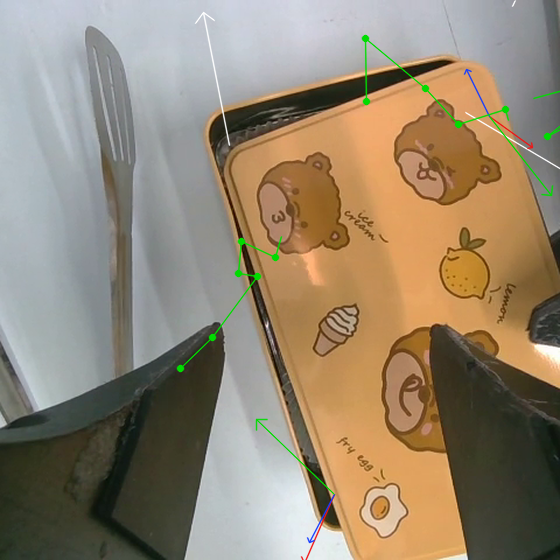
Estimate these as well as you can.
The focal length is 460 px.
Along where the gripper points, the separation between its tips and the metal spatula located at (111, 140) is one hundred twelve millimetres.
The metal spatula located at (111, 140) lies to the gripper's left.
